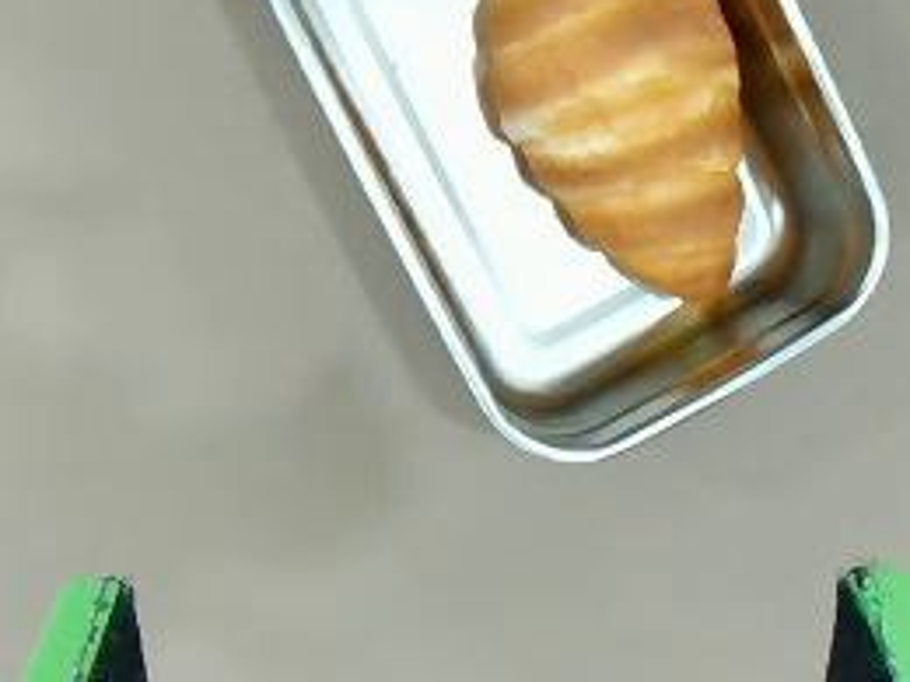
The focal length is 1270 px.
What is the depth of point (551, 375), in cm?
38.0
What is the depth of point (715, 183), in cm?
35.1
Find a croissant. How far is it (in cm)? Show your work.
Location: (607, 54)
Opposite edges: (507, 140), (714, 2)
Apparent size = √((714 − 507)² + (140 − 2)²) = 249 px
Physical size ≈ 6.9 cm
Distance from the camera = focal length × physical size ÷ apparent size = 1270 × 6.9 ÷ 249 = 35.2 cm
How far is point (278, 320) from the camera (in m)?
0.373
